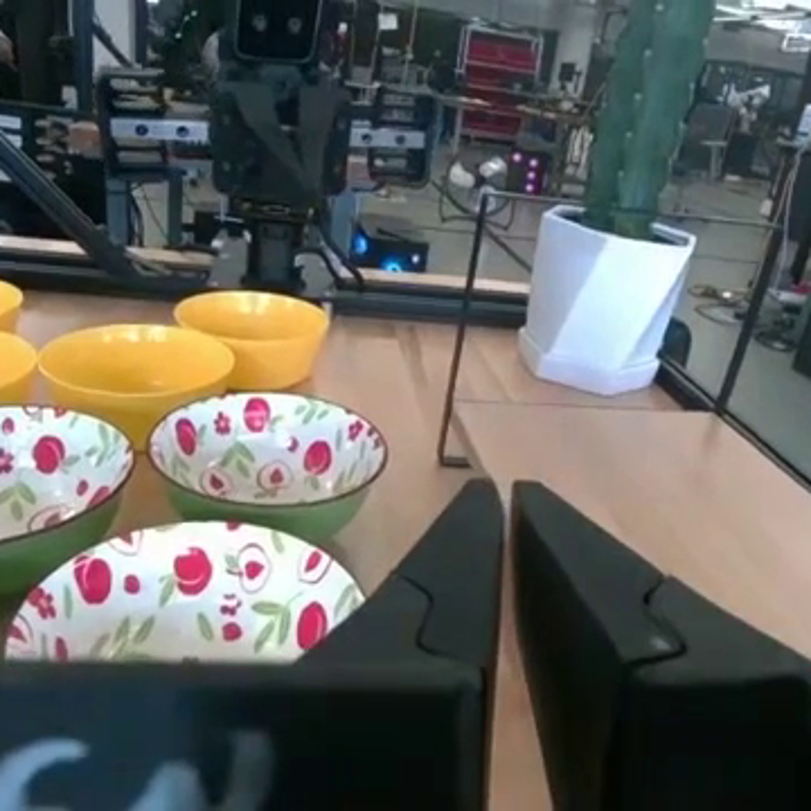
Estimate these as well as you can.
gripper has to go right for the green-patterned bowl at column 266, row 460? No.
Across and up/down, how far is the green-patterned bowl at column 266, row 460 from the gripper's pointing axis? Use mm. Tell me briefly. It's 116 mm to the left and 144 mm down.
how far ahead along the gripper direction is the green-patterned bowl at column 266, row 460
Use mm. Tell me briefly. The green-patterned bowl at column 266, row 460 is 332 mm ahead.
